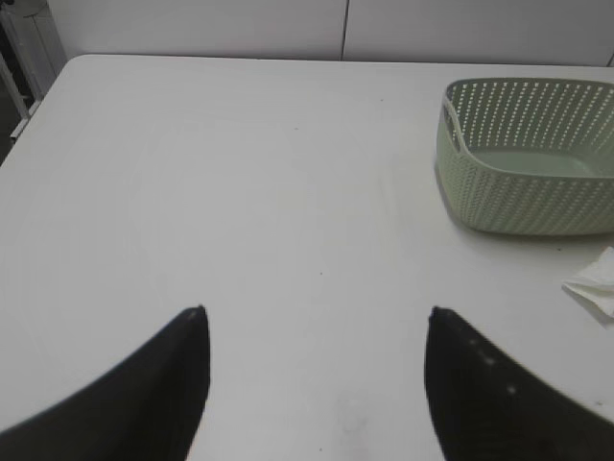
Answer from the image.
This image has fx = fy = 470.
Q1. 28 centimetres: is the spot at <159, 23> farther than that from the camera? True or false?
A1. true

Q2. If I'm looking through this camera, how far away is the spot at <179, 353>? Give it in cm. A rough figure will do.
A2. roughly 10 centimetres

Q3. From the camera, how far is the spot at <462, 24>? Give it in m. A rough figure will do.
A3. roughly 0.69 metres

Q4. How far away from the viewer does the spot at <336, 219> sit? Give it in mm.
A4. roughly 461 millimetres

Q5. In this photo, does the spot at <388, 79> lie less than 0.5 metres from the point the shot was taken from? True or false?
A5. false

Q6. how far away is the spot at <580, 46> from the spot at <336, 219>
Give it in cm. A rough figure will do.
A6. roughly 54 centimetres

